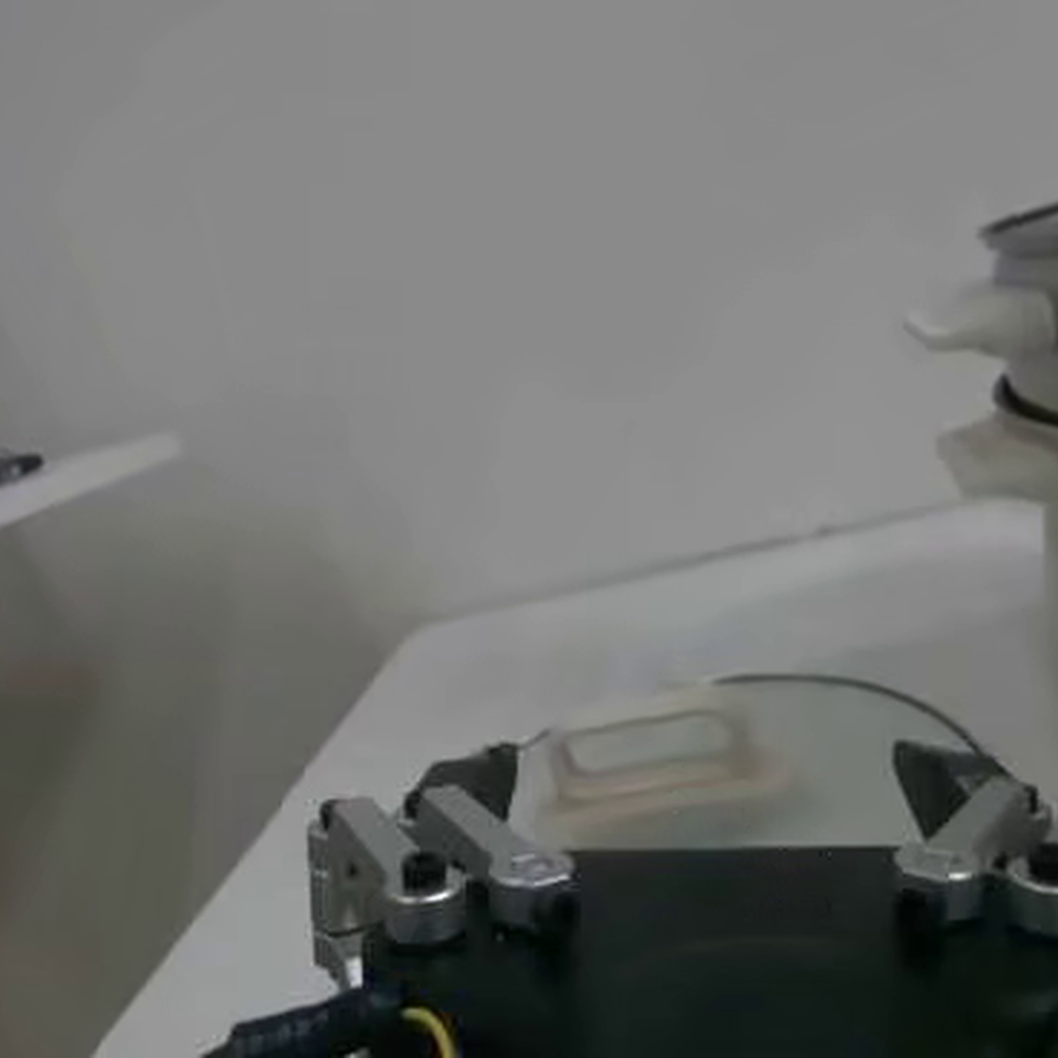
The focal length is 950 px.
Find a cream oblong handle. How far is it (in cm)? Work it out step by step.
Position in the image: (999, 320)
Edge pixels: (907, 322), (1056, 322)
Apparent span = 1056 − 907 = 149 px
Actual span ≈ 6.1 cm
Distance from the camera = focal length × actual span / apparent span = 950 × 6.1 / 149 = 38.9 cm
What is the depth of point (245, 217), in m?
0.72
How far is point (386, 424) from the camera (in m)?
0.76
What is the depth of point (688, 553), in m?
0.77
